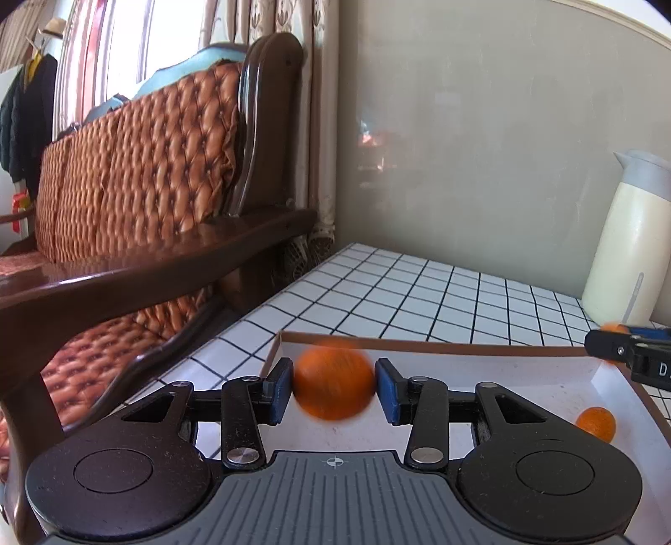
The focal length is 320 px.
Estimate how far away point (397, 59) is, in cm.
45.6
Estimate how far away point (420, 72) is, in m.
0.450
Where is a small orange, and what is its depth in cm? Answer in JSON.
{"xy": [334, 377], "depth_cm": 12.5}
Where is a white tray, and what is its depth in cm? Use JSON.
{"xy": [565, 381], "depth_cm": 24.3}
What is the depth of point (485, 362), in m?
0.241
